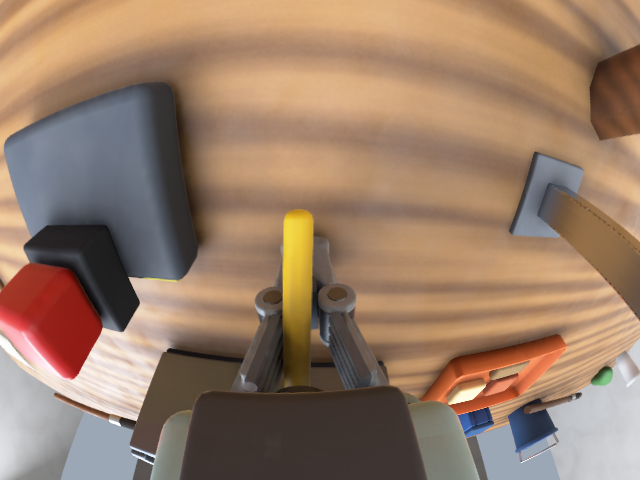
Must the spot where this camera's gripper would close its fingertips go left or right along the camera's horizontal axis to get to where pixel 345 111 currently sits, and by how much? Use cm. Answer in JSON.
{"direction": "right", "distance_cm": 1.9}

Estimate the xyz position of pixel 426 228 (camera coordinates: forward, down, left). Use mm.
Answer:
(141, -6, -60)

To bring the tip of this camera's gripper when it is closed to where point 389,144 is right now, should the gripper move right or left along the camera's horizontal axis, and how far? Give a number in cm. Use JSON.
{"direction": "right", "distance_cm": 4.0}

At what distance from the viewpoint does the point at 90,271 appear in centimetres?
8.9

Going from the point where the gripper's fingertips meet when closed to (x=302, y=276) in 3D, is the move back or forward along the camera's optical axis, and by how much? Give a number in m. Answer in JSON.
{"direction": "back", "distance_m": 0.049}

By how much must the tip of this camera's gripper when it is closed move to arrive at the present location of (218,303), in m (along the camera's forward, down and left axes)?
(0.036, 0.028, 0.063)

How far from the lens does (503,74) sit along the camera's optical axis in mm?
92

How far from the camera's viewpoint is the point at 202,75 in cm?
9.6

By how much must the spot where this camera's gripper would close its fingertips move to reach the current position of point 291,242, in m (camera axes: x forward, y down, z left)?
(-0.050, -0.015, 0.002)

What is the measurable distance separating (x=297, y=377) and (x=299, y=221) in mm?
56

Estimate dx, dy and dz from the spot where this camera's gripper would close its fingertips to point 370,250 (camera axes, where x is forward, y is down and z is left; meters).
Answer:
(0.013, -0.010, -0.036)

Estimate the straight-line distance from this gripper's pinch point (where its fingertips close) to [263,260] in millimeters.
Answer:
30

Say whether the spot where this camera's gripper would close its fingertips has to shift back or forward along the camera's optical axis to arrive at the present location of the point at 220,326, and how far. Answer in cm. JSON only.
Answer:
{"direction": "forward", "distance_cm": 5.0}

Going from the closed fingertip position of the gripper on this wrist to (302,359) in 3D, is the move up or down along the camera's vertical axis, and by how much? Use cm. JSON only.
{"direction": "down", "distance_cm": 2.7}

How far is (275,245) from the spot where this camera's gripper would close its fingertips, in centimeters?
2.4

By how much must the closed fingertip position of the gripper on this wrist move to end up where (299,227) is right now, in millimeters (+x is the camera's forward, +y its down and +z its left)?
(-50, -20, -1)

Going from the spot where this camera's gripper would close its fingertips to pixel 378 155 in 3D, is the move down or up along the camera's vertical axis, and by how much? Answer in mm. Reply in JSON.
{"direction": "up", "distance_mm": 56}

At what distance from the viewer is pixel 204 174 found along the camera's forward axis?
122mm
